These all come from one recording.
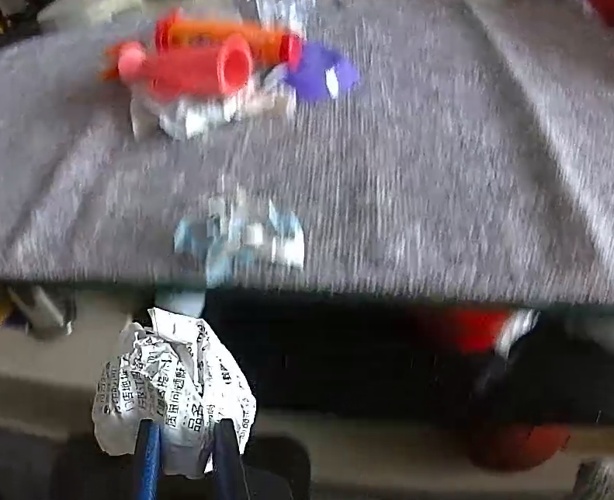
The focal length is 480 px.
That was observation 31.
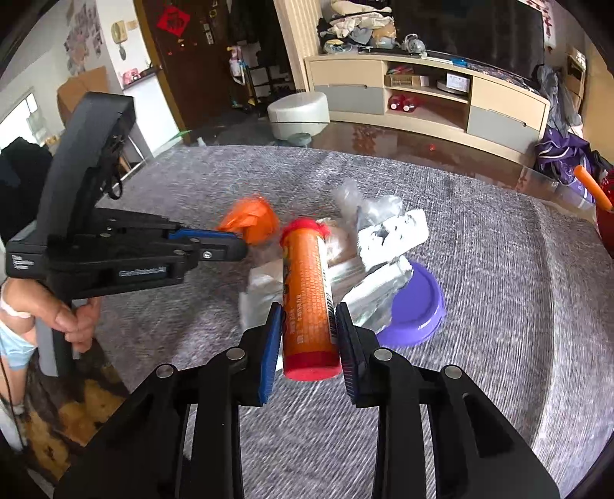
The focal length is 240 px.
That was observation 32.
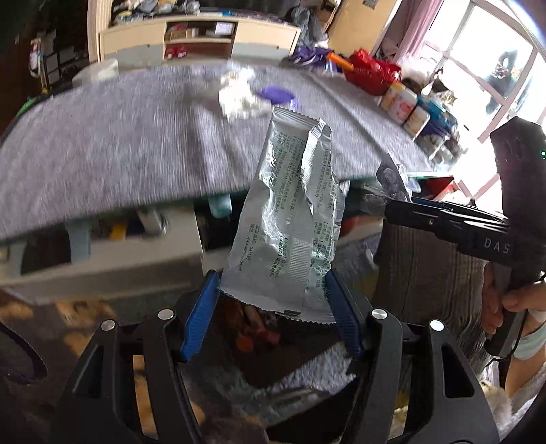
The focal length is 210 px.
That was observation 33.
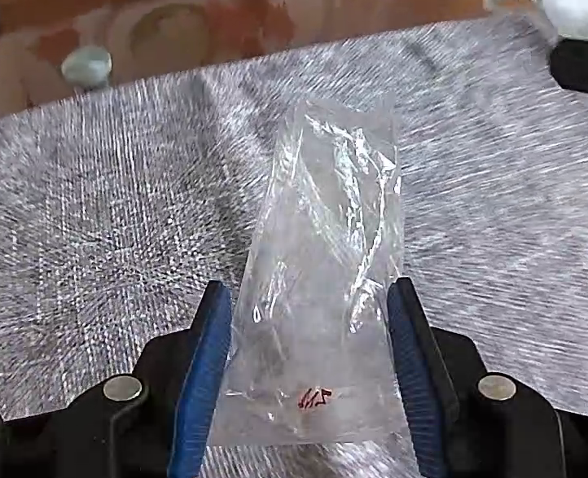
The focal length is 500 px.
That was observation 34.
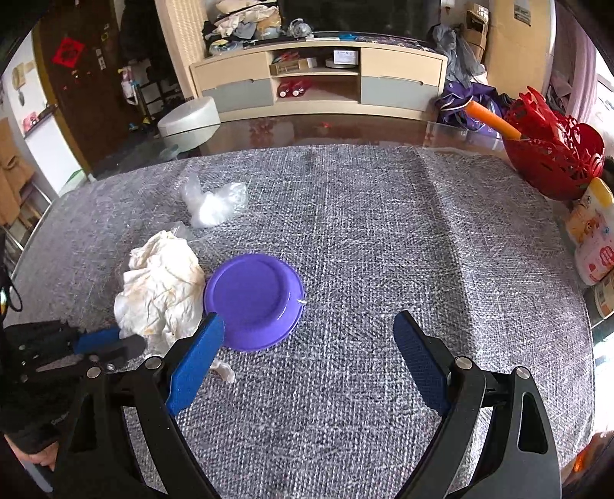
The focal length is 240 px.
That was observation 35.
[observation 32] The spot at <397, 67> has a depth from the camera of 98 centimeters.
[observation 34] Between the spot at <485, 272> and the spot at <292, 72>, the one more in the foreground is the spot at <485, 272>.
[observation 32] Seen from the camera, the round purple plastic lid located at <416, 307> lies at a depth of 15 centimeters.
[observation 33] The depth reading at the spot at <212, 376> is 38 centimeters.
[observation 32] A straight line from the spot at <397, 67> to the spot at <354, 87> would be 30 centimeters long.
